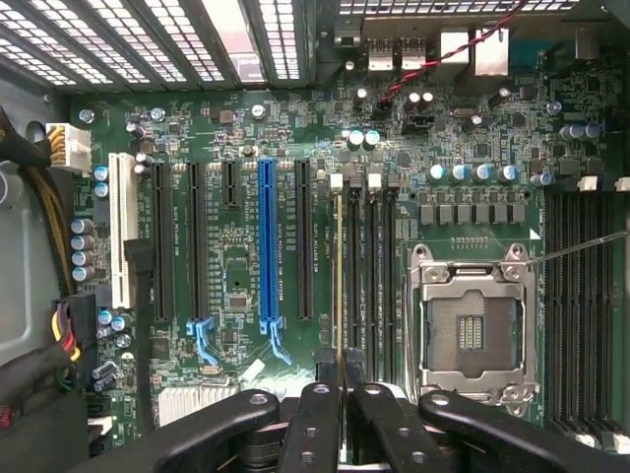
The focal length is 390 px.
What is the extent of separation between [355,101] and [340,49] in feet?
0.092

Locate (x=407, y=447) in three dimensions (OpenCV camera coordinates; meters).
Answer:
(0.019, 0.042, 0.078)

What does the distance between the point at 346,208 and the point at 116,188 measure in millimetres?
128

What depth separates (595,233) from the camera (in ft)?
0.726

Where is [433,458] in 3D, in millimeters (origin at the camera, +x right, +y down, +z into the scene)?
(23, 42, 74)

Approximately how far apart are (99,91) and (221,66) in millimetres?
81

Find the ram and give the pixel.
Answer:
(341, 286)

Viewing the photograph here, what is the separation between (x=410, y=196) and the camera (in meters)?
0.223

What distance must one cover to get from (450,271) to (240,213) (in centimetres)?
12.6

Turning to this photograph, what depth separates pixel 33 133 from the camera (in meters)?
0.206

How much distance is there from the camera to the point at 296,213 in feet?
0.715

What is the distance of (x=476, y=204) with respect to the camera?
22.0cm

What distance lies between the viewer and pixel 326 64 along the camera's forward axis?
218 millimetres

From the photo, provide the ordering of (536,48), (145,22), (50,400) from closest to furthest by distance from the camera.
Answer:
(145,22) < (50,400) < (536,48)

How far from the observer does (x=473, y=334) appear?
22.3cm

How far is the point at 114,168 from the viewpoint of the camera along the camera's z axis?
211 millimetres

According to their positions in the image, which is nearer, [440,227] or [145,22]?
[145,22]

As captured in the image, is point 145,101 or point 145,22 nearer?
point 145,22

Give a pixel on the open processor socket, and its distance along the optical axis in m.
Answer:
(473, 329), 0.223 m
